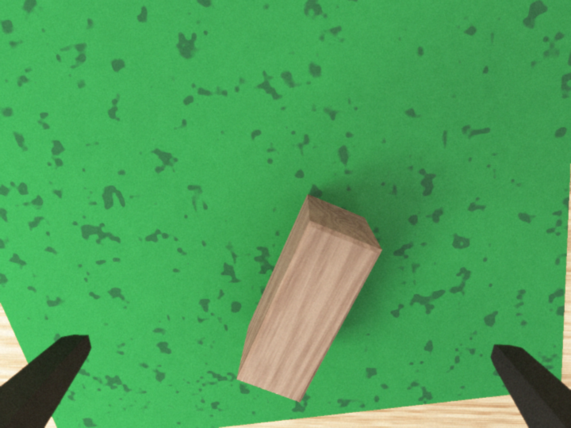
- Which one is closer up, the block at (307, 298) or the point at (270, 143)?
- The block at (307, 298)
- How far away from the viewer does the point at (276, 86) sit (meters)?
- 0.153 m
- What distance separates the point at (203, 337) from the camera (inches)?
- 7.5 in
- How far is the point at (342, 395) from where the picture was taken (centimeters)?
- 19.7 cm
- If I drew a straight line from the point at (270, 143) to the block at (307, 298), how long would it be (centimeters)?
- 6.6 cm
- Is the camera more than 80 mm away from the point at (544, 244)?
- Yes
